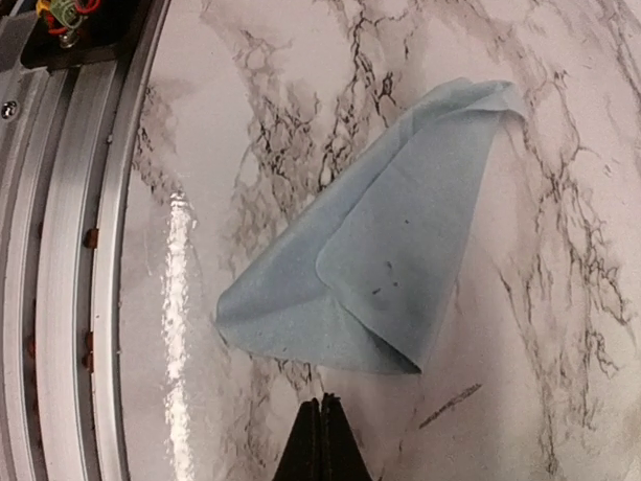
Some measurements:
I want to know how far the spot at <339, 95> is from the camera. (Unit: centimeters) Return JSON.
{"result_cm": 14.3}
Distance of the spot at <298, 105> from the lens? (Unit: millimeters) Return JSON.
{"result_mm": 140}
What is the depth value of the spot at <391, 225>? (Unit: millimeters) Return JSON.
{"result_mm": 128}
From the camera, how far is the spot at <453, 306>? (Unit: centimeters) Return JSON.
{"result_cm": 12.9}
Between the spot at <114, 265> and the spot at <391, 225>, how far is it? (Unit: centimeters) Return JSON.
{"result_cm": 10.3}
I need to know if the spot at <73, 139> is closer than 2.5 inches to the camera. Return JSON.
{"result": false}
